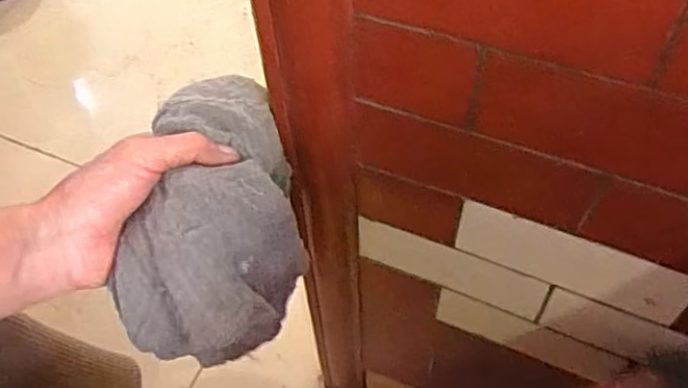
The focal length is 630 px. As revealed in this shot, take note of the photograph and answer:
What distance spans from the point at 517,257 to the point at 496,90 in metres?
0.142

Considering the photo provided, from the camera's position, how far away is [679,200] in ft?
1.041

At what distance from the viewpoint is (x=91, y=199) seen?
33.1 centimetres

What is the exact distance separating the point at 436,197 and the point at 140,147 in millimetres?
183

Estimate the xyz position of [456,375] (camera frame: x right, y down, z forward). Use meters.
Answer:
(0.107, 0.172, 0.600)

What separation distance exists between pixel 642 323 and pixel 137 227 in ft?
1.032

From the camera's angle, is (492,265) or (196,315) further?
(492,265)

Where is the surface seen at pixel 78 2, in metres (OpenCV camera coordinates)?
(-0.528, -0.381, 1.240)

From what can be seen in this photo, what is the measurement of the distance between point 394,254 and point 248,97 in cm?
16.9

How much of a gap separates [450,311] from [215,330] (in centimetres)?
24.4

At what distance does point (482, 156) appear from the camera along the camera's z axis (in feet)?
1.158

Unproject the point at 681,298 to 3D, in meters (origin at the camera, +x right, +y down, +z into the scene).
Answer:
(0.198, 0.061, 0.371)

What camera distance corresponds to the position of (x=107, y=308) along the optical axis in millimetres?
855

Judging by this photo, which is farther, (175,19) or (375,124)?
(175,19)

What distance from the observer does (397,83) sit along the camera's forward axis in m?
0.338

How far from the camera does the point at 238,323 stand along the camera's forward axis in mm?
327

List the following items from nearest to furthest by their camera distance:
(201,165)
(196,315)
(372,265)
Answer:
1. (196,315)
2. (201,165)
3. (372,265)

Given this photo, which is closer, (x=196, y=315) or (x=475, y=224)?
(x=196, y=315)

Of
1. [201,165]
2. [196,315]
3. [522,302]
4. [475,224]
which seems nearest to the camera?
[196,315]

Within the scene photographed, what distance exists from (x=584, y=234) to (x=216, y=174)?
21.6 centimetres

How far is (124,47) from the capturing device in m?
1.168

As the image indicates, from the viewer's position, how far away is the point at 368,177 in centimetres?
41.6

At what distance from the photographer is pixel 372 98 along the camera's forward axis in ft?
1.167
